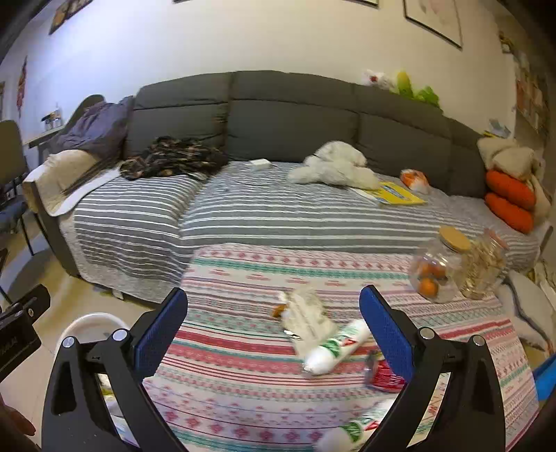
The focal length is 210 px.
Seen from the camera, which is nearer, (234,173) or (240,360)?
(240,360)

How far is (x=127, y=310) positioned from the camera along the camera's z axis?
0.599 meters

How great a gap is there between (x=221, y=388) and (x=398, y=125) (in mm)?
1128

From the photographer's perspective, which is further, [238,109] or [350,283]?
[238,109]

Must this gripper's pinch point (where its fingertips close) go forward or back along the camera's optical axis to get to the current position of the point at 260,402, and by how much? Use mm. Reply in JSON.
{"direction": "forward", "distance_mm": 67}

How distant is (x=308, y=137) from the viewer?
0.822 m

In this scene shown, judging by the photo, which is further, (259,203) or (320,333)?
(259,203)

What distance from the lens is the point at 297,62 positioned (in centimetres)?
84.5

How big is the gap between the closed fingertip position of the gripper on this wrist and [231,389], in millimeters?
186

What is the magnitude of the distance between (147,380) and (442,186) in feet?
4.262

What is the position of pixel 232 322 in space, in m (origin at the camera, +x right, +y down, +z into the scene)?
(-0.062, 0.138, 0.296)

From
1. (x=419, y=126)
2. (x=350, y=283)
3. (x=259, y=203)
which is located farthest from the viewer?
(x=419, y=126)

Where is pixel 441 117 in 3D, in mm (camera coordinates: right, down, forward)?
(930, -625, 785)

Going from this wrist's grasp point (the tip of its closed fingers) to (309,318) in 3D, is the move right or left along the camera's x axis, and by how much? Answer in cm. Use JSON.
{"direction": "right", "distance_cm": 4.9}

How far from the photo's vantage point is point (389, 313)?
8.0 centimetres

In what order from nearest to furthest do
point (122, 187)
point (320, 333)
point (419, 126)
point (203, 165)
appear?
point (320, 333) → point (122, 187) → point (203, 165) → point (419, 126)

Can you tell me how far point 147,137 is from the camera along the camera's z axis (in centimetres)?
79.9

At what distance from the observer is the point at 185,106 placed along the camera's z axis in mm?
809

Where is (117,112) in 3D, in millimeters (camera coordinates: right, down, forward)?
(-777, -586, 733)

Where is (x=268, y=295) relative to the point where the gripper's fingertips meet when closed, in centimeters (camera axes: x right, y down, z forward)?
(-1.0, 7.1, 21.8)

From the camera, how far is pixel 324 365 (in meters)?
0.217

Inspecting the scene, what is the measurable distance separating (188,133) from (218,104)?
0.610ft

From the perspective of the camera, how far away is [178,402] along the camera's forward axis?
0.179 m

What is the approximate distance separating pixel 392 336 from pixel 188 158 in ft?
2.600

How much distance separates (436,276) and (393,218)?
19.6 cm

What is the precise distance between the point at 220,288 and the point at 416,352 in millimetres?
331

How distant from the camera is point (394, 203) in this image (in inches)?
20.72
